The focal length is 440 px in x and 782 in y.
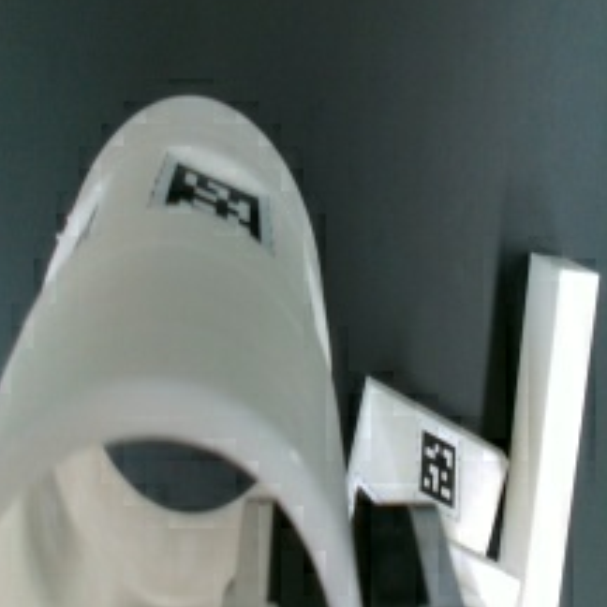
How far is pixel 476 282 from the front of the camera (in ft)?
0.839

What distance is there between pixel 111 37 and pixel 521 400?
0.250m

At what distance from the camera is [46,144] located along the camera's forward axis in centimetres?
24.1

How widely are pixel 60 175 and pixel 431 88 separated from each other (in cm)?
20.4

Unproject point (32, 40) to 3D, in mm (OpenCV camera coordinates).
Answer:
(-142, -78, 234)

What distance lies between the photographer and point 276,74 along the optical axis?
9.44 inches

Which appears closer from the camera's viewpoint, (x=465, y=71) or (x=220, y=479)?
(x=465, y=71)

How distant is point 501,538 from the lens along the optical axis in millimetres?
267

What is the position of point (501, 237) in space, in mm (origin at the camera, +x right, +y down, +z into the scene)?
(113, -21, 253)

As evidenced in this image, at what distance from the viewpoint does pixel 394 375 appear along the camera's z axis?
0.261 m

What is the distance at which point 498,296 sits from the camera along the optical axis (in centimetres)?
25.7

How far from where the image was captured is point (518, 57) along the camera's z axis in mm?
242

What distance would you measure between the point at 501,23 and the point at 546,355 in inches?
4.04

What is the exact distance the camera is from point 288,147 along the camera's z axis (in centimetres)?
24.4

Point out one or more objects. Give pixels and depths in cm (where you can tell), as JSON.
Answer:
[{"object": "marker board", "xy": [439, 453], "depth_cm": 25.1}, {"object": "shade", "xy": [186, 355]}]

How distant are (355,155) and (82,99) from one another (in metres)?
0.147

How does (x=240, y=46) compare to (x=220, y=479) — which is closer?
(x=240, y=46)
